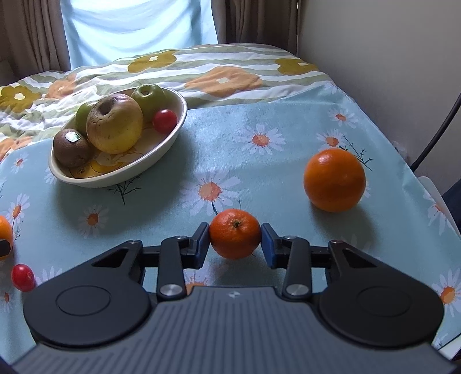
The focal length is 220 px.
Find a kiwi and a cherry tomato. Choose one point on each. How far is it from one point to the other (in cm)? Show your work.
Kiwi: pixel (72, 150), depth ≈ 20.1 cm
Cherry tomato: pixel (165, 120), depth ≈ 24.1 cm
Difference across the image ≈ 11.5 cm
Depth difference = 24.1 - 20.1 = 4.0 cm
Straight-line distance = √(difference across the image² + depth difference²) = √(11.5² + 4.0²) = 12.2 cm
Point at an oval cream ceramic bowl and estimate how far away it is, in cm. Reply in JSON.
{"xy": [103, 167], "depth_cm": 22.2}
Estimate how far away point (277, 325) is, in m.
0.043
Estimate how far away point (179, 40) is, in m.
1.238
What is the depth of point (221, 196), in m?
0.205
